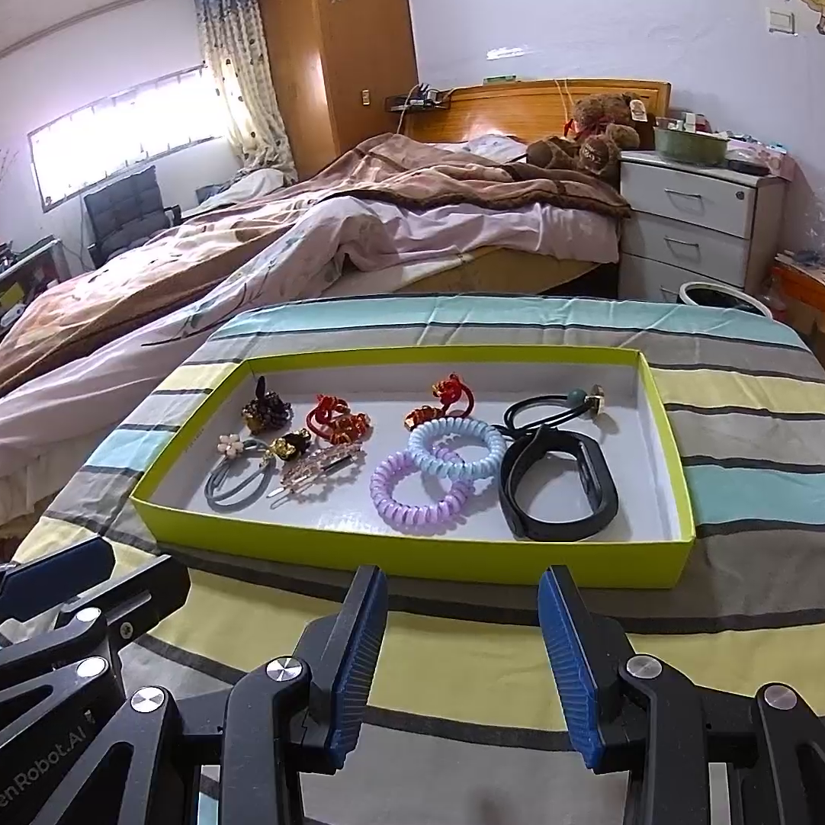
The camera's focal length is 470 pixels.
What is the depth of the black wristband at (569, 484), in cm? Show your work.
Real span ≈ 5.4 cm
Edge pixels: (499, 484), (614, 484)
Span in pixels = 614 − 499 = 115 px
Depth = focal length × real span / span in pixels = 470 × 5.4 / 115 = 22.1 cm
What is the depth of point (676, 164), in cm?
93.2
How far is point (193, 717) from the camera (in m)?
0.067
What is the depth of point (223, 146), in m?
2.108
